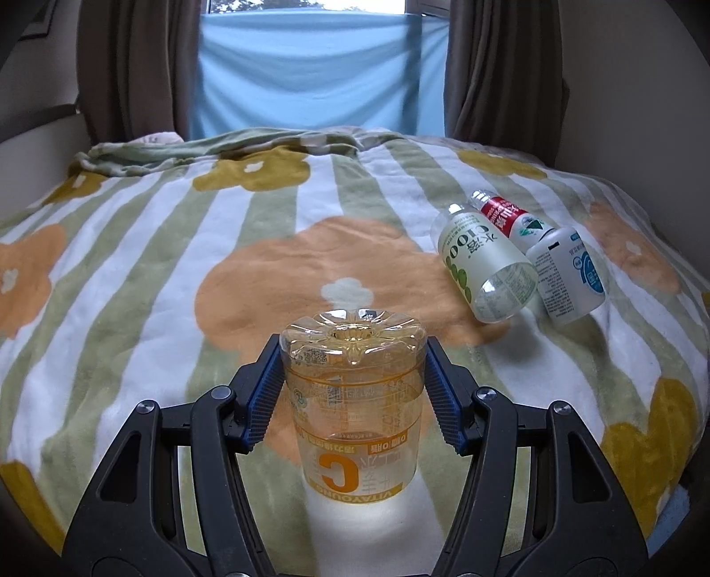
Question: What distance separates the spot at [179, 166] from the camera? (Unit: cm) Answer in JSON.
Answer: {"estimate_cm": 51.6}

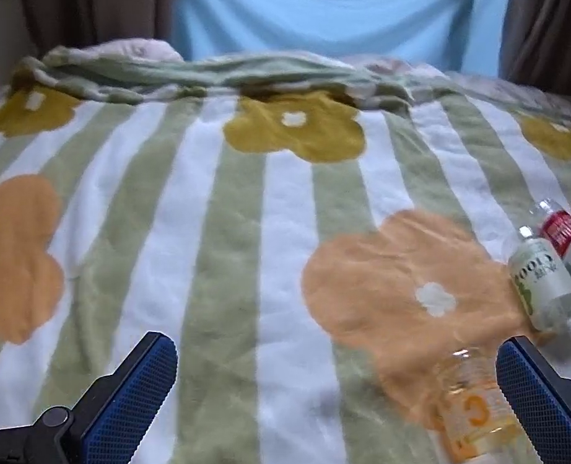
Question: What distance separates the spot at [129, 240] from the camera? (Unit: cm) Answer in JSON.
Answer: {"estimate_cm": 43.7}

